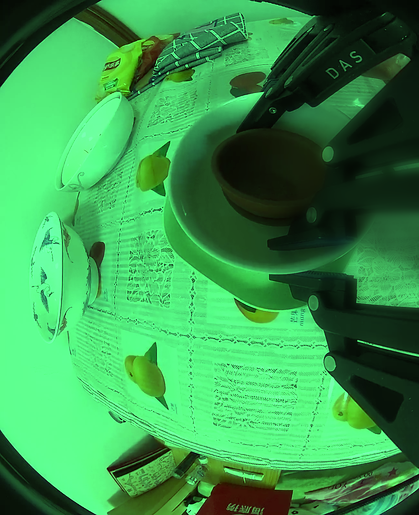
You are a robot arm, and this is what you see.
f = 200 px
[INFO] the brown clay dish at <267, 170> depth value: 12 cm
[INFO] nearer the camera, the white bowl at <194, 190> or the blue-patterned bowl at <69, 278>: the white bowl
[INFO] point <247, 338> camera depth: 16 cm
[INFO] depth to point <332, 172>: 7 cm
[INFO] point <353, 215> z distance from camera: 6 cm
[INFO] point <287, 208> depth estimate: 8 cm
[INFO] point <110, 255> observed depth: 23 cm
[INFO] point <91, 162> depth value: 20 cm
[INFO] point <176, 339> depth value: 18 cm
